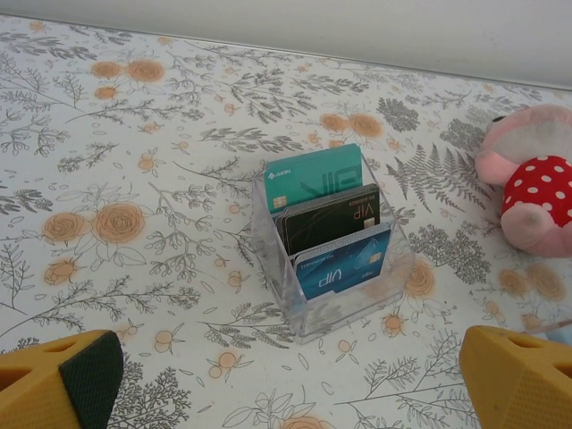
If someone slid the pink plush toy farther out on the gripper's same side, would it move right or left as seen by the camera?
right
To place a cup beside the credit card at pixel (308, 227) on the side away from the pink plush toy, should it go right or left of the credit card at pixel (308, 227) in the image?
left
